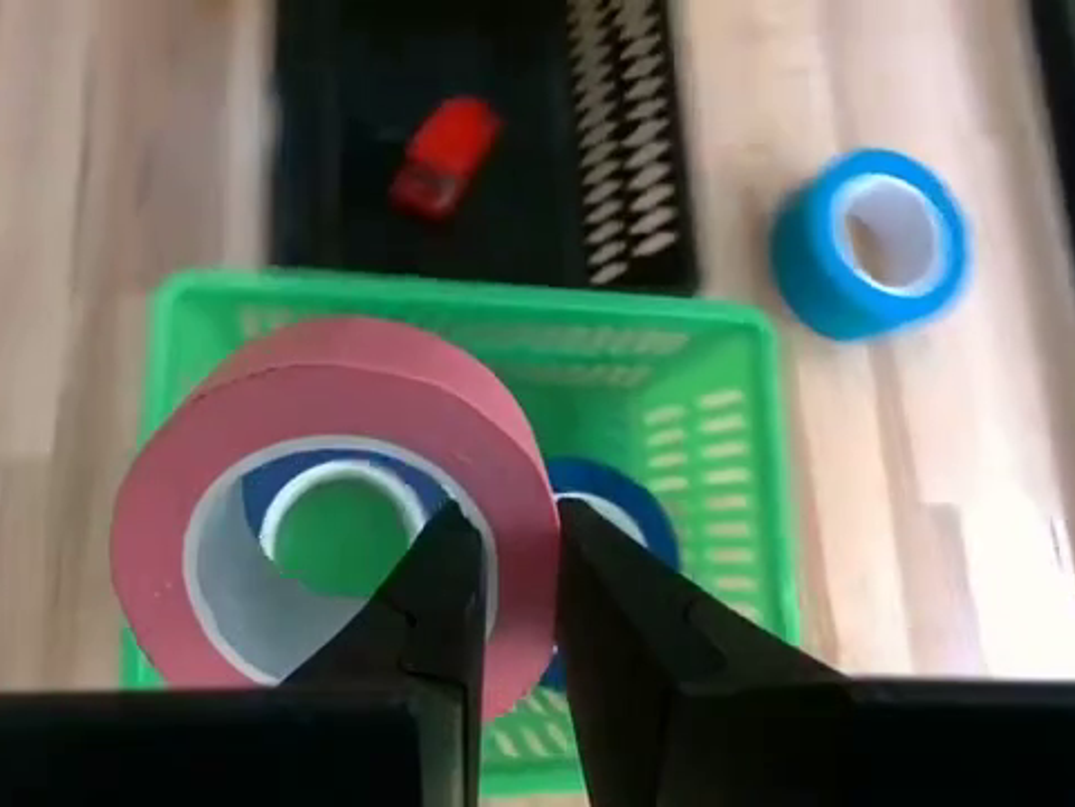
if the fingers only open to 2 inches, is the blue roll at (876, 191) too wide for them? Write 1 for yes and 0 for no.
1

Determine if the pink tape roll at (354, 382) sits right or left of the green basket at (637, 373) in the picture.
left

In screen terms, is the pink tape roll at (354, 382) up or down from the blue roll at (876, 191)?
down

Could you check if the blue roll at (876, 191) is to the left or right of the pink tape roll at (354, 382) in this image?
right

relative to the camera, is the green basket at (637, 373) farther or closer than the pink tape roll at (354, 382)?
farther

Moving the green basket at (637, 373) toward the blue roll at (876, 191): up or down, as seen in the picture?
up

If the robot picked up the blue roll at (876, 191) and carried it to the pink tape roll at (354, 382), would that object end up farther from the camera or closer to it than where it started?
closer

